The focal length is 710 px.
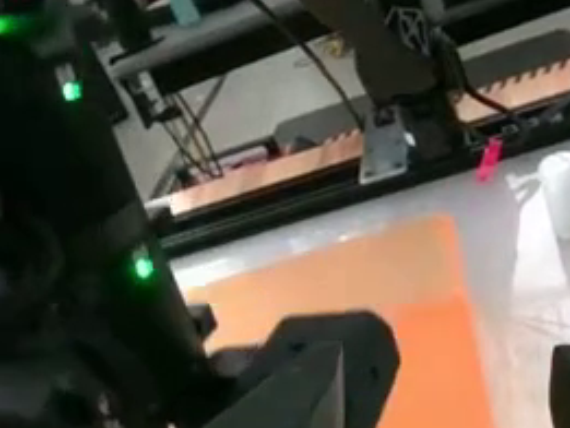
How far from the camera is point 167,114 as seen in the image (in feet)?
3.608

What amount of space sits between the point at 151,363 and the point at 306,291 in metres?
0.319

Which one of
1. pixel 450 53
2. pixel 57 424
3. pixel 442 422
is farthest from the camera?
pixel 450 53

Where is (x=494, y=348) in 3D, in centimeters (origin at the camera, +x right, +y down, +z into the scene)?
(13.9, 8.9, 45.2)

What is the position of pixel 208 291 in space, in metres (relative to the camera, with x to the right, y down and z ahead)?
(-0.056, 0.060, 0.552)

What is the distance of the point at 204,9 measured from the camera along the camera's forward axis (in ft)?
3.566

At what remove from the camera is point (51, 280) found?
0.203 meters

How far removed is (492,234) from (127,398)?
40.7 centimetres

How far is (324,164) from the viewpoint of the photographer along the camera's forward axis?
31.44 inches

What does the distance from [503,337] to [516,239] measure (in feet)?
0.367

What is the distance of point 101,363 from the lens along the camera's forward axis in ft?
0.696

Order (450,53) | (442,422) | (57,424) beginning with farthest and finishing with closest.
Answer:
(450,53), (442,422), (57,424)

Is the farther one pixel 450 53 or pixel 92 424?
pixel 450 53

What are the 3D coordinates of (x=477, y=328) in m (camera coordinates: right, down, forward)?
(0.134, 0.080, 0.476)

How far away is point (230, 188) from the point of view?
2.769 ft

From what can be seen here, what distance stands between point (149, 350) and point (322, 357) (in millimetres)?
134

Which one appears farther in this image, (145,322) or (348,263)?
(348,263)

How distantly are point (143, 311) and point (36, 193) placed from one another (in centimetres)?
4.7

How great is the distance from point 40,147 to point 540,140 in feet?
1.766

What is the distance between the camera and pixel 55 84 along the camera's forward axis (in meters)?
0.203

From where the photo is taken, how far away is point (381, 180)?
2.254 feet

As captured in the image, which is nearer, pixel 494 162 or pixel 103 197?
pixel 103 197

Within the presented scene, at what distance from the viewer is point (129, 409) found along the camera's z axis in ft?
0.706
